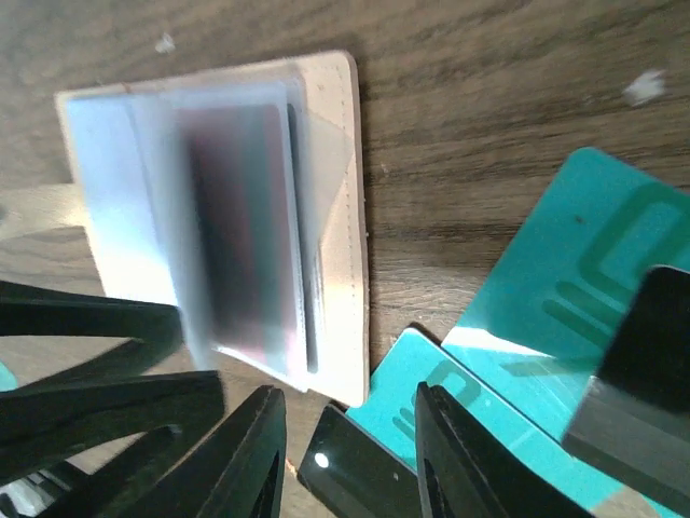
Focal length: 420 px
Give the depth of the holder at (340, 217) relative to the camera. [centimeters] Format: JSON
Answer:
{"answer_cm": 12.1}
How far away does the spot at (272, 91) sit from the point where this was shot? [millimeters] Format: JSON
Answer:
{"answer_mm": 116}
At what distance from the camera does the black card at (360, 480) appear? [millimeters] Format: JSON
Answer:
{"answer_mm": 156}
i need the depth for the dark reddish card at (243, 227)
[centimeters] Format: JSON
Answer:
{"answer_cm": 13.9}
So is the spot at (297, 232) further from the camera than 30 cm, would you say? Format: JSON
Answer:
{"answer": false}
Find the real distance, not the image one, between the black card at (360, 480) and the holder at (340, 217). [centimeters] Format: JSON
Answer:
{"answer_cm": 10.1}
